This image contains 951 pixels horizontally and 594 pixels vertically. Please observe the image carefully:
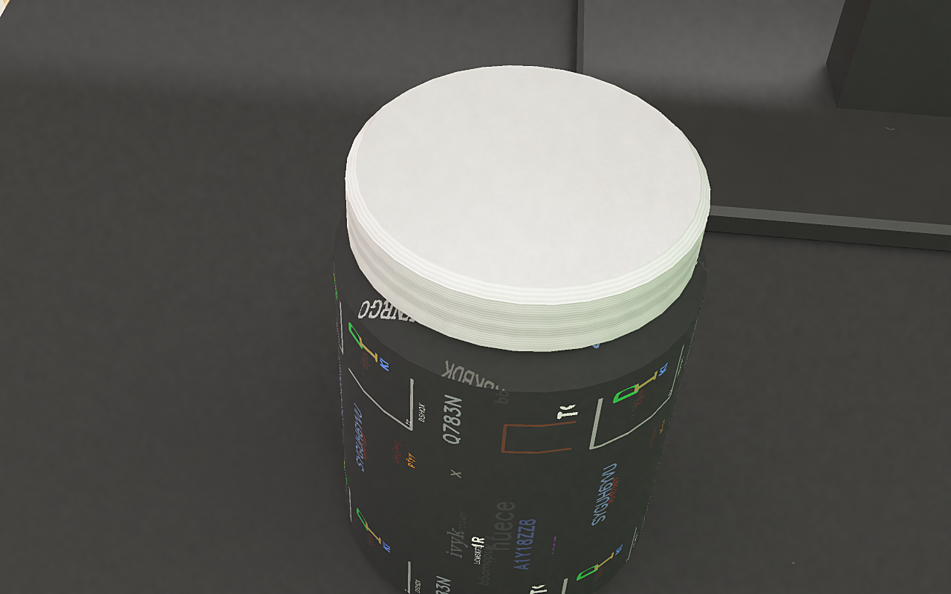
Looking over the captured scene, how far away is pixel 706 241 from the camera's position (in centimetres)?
34.3

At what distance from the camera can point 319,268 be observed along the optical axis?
0.33 metres

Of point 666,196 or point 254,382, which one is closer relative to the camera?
point 666,196

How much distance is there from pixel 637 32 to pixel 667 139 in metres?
0.20

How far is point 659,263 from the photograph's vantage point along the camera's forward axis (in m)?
0.19

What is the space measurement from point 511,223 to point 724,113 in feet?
0.64

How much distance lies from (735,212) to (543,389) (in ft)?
0.53

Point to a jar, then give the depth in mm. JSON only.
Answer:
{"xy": [513, 327], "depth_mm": 188}

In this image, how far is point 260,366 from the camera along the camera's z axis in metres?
0.30

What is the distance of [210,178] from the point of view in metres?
0.35

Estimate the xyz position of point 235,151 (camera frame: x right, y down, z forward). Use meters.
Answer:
(-0.073, -0.045, 0.362)

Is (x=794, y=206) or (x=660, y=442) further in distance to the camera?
(x=794, y=206)

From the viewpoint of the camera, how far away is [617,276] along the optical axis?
0.19 meters

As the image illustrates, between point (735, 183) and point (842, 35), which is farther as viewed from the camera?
point (842, 35)

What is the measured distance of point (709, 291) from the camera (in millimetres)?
329

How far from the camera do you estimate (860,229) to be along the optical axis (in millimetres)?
339

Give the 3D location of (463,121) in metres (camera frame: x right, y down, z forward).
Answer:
(-0.002, -0.032, 0.213)

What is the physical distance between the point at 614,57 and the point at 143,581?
22.6cm
